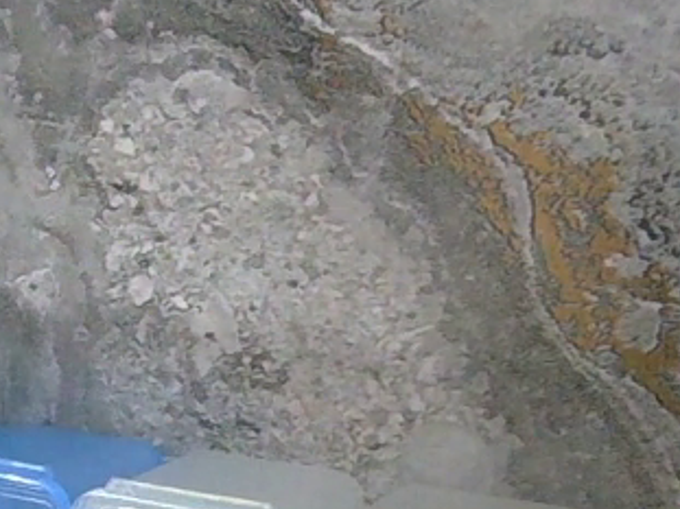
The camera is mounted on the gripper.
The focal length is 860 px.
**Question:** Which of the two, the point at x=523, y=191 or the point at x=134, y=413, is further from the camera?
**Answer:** I think the point at x=134, y=413.

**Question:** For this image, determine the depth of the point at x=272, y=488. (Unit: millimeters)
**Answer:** Looks like 97 millimeters.

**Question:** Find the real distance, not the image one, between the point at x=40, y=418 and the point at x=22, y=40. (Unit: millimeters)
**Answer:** Roughly 53 millimeters in a straight line.

